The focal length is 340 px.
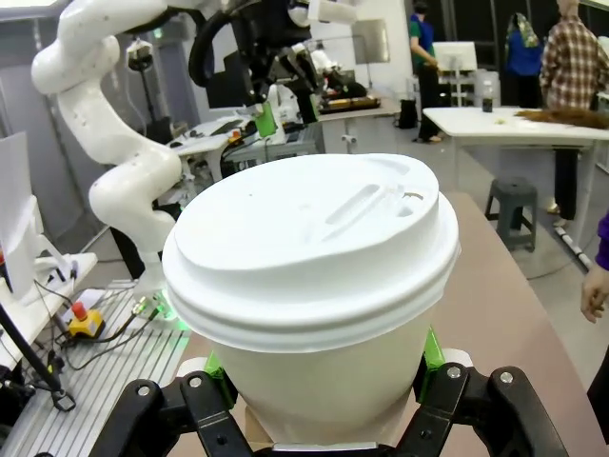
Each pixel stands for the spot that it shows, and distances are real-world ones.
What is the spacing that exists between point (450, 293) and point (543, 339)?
0.595 feet

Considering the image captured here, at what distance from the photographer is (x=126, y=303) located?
0.93 m

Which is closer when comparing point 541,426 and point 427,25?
point 541,426

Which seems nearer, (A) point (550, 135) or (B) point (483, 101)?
(A) point (550, 135)

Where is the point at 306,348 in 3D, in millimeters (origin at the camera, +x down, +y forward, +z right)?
(23, 68, 0)

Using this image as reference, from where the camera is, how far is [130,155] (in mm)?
686

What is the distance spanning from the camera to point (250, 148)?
2.14m

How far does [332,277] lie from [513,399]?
64 millimetres

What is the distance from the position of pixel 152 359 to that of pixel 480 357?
66.9 centimetres

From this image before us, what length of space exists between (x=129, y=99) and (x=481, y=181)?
3.92 m

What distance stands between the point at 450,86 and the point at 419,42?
2.809 feet

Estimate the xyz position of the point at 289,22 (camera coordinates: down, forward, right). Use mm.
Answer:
(-243, 342, -17)

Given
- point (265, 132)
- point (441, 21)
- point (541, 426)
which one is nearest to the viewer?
point (541, 426)

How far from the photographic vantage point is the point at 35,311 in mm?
748

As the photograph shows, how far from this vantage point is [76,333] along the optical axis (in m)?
0.78

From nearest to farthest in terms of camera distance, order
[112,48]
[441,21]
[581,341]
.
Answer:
[112,48] < [581,341] < [441,21]

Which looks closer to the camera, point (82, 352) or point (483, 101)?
point (82, 352)

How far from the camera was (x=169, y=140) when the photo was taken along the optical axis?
2.62 meters

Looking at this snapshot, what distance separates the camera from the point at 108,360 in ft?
2.35

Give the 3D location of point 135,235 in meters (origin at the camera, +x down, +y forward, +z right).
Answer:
(-0.001, 0.718, -0.379)

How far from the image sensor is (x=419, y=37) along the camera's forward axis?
3406 mm

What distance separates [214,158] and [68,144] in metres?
2.40

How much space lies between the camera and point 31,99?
8.579ft
